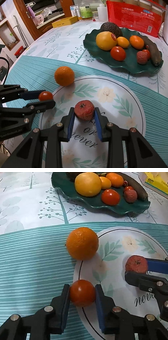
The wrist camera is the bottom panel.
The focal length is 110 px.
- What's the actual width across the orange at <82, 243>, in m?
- ~0.038 m
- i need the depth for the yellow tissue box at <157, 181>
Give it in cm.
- ~27.1 cm
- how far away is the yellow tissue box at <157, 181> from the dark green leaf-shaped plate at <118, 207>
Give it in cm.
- ~29.9 cm
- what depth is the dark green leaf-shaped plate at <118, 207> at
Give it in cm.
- ~19.6 cm
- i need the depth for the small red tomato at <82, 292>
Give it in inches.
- ~4.0 in
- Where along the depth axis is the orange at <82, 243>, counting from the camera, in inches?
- ~4.7 in
